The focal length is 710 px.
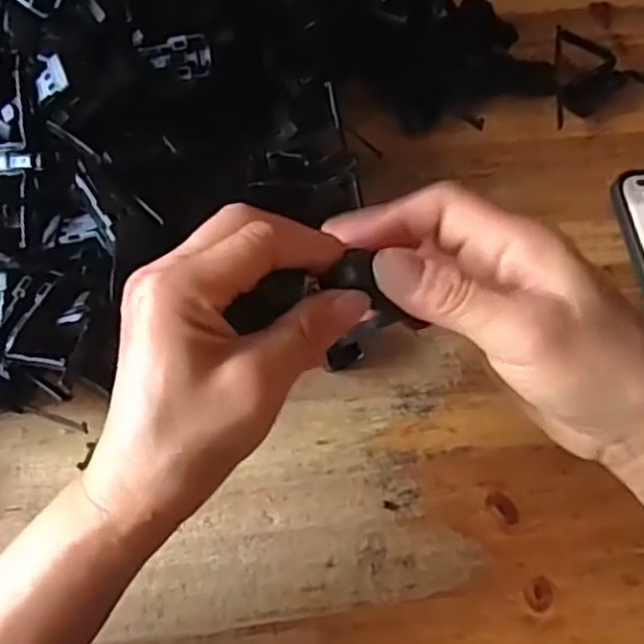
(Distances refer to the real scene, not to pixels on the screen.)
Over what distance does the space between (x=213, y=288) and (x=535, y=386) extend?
0.114 metres

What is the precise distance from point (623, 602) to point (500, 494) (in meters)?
0.060

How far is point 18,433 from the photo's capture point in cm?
33.1

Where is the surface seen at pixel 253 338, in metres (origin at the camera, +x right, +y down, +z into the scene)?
(-0.024, 0.005, 0.236)

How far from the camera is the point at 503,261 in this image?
26.6 cm

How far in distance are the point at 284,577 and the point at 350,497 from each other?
0.045m

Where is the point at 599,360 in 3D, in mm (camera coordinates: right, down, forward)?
(86, 11, 243)

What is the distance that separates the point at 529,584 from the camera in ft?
1.053

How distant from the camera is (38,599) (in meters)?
0.226

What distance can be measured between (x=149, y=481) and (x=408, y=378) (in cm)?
16.7

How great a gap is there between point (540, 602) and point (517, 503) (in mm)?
40

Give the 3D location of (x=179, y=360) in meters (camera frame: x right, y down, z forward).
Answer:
(-0.047, 0.012, 0.225)

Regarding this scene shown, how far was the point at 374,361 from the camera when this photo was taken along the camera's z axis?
36.3 centimetres

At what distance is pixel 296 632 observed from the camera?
0.304m

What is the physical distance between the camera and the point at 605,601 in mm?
321

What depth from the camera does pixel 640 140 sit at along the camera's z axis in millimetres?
441

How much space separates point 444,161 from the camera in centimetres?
42.8

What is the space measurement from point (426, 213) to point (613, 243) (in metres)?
0.173
